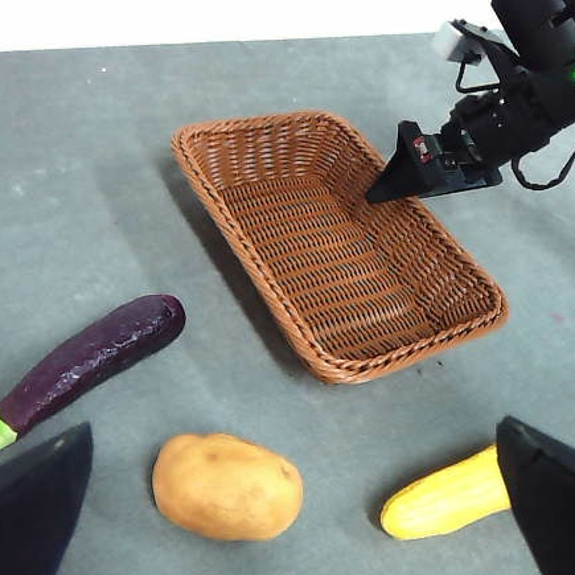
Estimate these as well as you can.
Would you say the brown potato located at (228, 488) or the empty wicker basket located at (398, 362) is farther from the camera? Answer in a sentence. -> The empty wicker basket, it's more distant.
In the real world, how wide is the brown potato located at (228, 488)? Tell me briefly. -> About 5.9 cm, judging by the image.
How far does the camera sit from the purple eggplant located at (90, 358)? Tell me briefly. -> Maybe 40.4 cm.
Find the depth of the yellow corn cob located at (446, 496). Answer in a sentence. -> I'd say 39.9 cm.
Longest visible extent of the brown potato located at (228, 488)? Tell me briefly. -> Probably 9.3 cm.
